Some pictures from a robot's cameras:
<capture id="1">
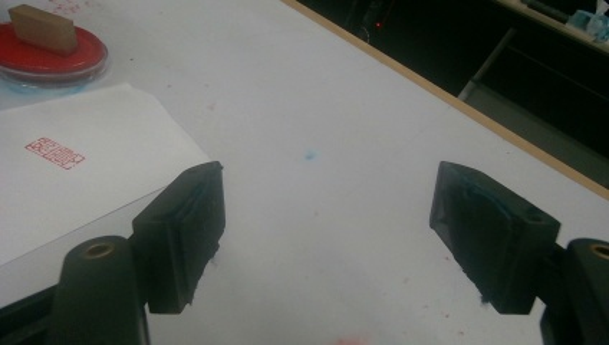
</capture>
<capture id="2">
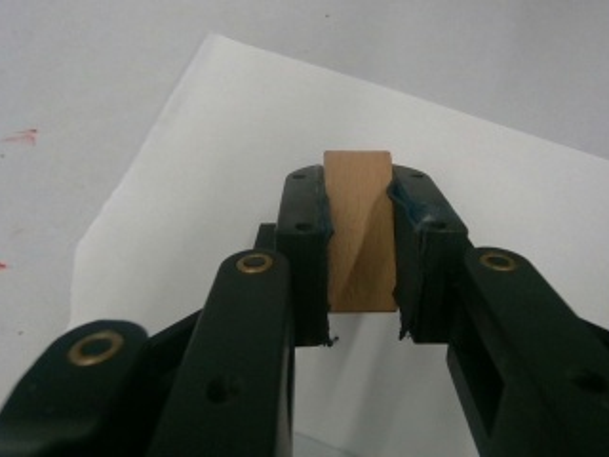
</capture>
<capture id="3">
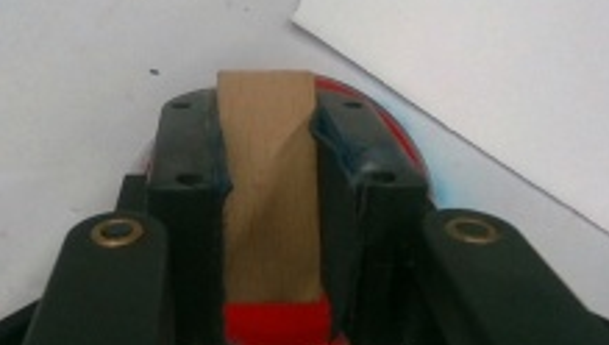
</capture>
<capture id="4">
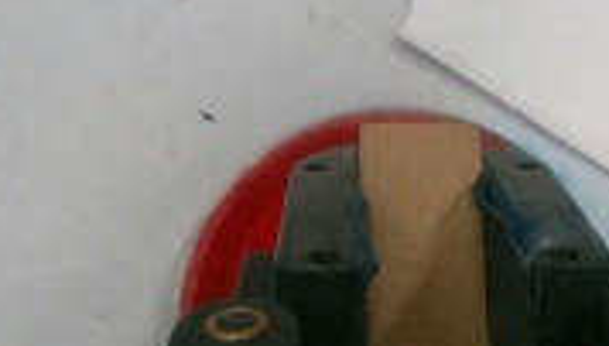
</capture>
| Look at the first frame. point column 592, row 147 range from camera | 134 centimetres |
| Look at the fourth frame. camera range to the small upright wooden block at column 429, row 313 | 10 centimetres |
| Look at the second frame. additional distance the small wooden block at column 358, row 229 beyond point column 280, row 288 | 3 centimetres |
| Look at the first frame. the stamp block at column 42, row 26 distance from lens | 22 centimetres |
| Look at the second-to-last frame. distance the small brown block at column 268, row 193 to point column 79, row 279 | 4 centimetres |
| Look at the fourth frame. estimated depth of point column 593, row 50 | 16 centimetres |
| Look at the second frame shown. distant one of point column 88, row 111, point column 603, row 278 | point column 88, row 111 |
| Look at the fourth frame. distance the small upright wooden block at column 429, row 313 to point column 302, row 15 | 9 centimetres |
